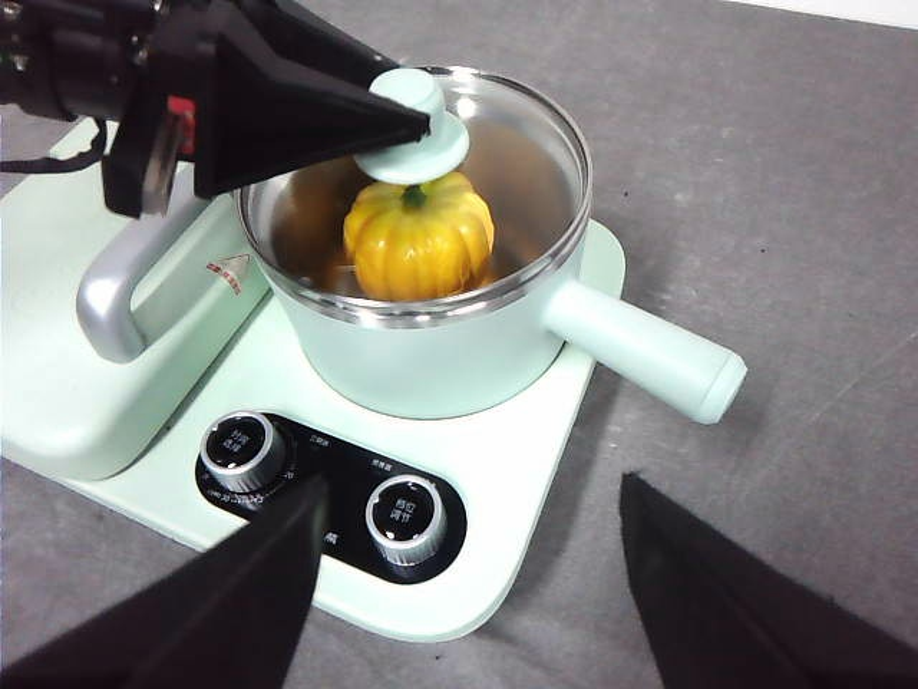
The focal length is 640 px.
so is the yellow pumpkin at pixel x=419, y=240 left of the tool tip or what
Yes.
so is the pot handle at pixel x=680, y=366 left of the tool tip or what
No.
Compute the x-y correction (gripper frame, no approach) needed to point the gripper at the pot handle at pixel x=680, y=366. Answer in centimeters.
8.3 cm to the right, then 3.0 cm down.
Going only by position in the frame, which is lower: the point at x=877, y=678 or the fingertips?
The point at x=877, y=678.
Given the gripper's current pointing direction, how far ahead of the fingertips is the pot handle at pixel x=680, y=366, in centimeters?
~13.2 cm.
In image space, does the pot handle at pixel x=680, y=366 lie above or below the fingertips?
Above.
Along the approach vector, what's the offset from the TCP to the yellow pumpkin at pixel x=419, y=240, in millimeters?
~218 mm.
